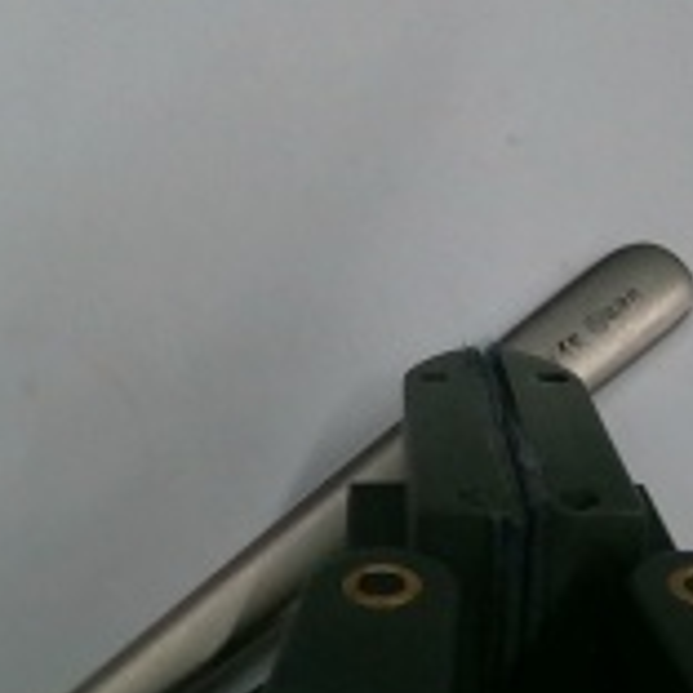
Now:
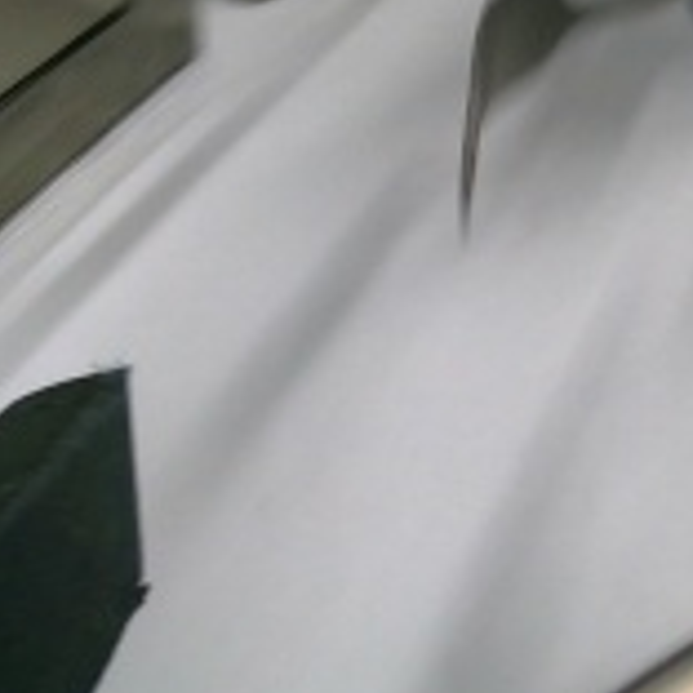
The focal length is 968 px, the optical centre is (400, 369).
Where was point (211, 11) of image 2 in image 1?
out of view
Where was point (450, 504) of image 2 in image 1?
[341, 368]
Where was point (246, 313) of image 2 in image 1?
[20, 58]
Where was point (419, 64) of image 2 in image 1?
out of view
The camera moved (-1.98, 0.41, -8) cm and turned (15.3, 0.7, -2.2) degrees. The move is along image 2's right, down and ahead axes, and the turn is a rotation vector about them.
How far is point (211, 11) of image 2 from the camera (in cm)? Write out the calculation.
Match in image 1: out of view, so can't triangulate
Depth by eye ≈ 30.9 cm
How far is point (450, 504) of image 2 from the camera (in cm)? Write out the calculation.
Match in image 1: (341, 368)
Lens distortion: small
With the camera's turn undone = (341, 368) rotated by (-15.3, -0.7, 2.2) degrees = (322, 630)
Disparity in x = 322 - 450 = -128 px
Pixels from centre = 322 - 400 = -78 px
Depth = (focal length * move right - pixels from centre * move ahead) / disparity = (968 * (-1.98) - (-78) * (-8)) / (-128) = (-1916.64 - 624) / (-128) = -2540.64 / (-128) = 19.8 cm
